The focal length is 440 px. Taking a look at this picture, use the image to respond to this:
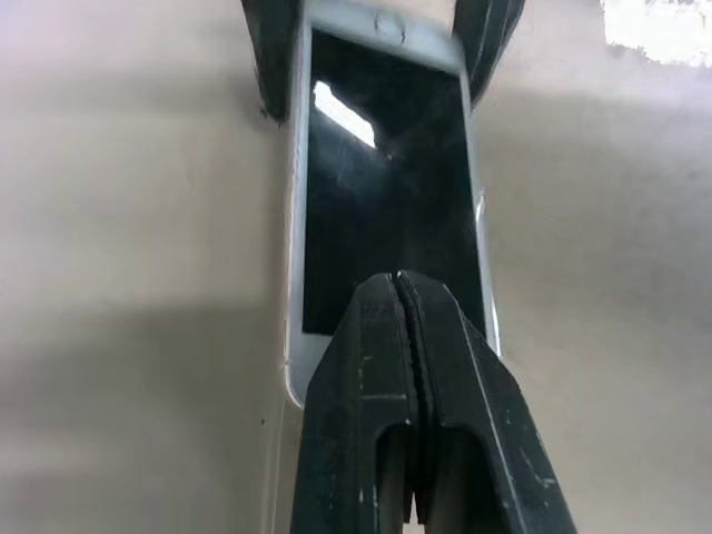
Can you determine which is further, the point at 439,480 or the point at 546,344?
the point at 546,344

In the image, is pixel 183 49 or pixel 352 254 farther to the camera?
pixel 183 49

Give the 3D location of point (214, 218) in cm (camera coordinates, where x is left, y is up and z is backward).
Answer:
(4.1, 1.5, -12.8)

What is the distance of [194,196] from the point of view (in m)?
0.131

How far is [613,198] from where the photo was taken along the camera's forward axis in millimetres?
143

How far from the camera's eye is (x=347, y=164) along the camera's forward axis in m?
0.117

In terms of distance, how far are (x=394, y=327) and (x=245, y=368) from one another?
0.175ft

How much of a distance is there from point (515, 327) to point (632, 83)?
0.393ft

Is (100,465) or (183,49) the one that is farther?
(183,49)

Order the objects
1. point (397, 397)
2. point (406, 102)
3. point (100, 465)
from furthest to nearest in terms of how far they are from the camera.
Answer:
point (406, 102), point (100, 465), point (397, 397)

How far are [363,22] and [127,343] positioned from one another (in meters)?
0.113

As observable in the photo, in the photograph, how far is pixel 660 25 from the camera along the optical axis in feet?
0.611

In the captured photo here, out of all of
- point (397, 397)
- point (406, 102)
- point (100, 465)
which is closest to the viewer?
point (397, 397)

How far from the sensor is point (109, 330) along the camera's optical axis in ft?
0.362

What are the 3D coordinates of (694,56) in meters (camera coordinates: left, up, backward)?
(-0.139, 0.087, -0.178)

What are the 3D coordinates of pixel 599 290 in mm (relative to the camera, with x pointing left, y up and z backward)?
(-71, -7, -127)

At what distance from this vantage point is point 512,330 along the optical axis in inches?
4.72

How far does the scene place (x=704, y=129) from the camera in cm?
15.9

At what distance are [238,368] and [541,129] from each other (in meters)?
0.130

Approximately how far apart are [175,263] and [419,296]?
75mm

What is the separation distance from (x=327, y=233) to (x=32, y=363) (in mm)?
78

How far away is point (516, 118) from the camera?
0.158m

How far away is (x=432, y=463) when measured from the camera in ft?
0.203
